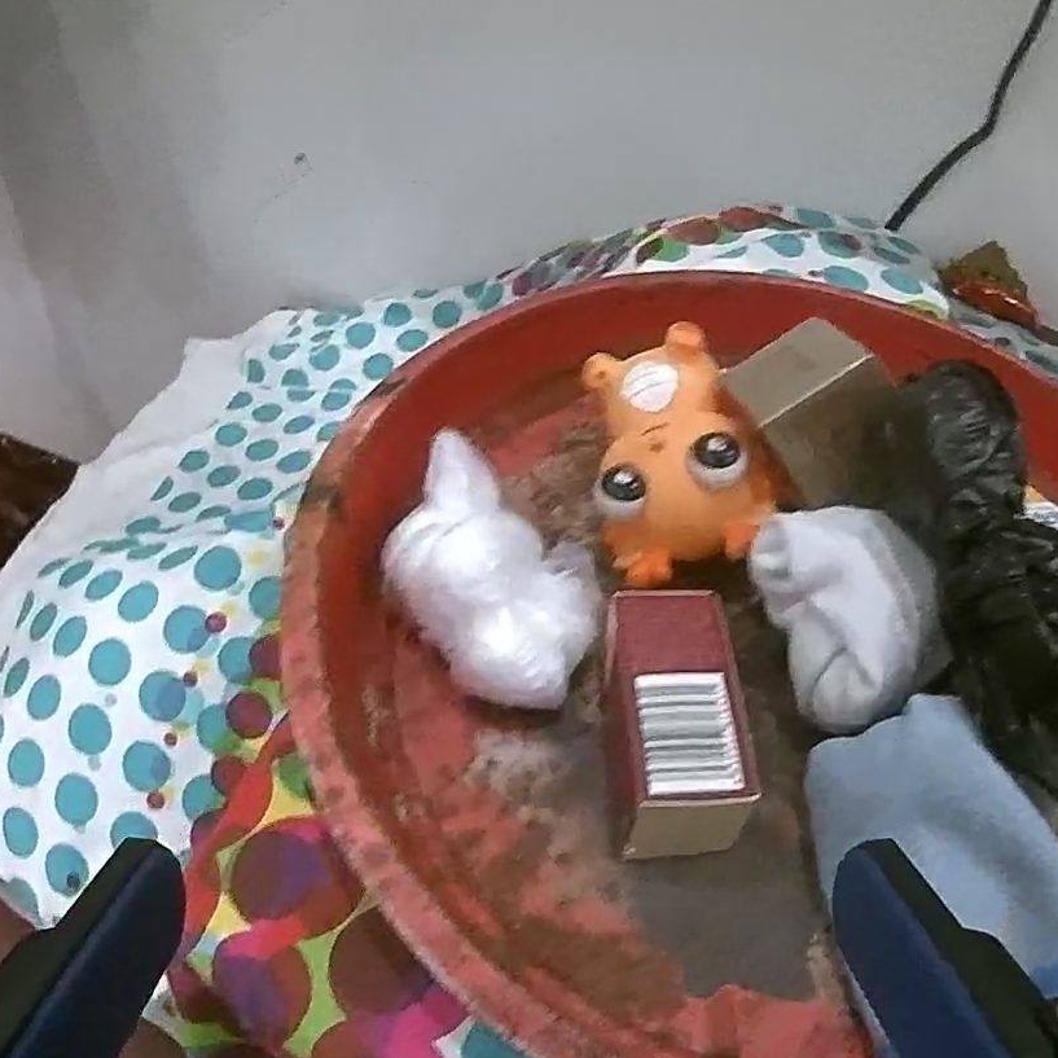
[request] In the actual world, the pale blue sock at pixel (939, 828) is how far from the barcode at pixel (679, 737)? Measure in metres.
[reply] roughly 0.064 metres
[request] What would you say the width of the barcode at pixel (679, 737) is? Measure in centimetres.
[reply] roughly 2.2 centimetres
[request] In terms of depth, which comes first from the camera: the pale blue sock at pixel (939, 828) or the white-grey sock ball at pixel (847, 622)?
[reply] the pale blue sock
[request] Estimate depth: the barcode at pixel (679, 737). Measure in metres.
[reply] roughly 0.179 metres
